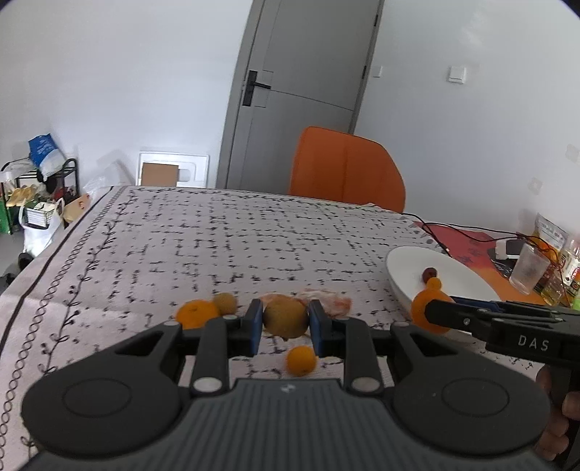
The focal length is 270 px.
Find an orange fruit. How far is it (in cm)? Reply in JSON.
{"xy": [196, 313], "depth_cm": 20.0}
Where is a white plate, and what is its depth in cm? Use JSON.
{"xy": [407, 263], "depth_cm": 37.4}
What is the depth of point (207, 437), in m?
0.041
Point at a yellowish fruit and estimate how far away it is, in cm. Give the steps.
Pixel: (285, 316)
Edge pixels: (282, 298), (288, 338)
Apparent size = sqrt((288 - 282)**2 + (338 - 298)**2) = 40 px
Physical size ~ 2.1 cm
Depth = focal length * physical size / apparent size = 270 * 2.1 / 40 = 14.2 cm
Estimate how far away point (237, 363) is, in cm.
20.4
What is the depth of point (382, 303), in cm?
31.6
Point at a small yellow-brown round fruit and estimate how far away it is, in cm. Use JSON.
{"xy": [301, 358], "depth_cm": 20.1}
